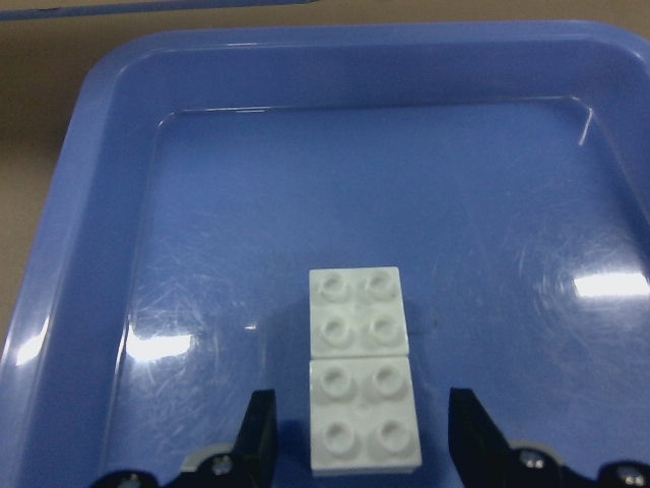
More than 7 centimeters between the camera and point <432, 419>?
yes
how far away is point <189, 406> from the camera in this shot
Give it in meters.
0.162 meters
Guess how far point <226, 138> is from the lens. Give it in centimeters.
22.9 centimeters
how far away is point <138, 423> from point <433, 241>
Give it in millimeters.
131 millimeters
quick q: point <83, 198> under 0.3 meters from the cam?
yes
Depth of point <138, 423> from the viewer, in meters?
0.159 meters
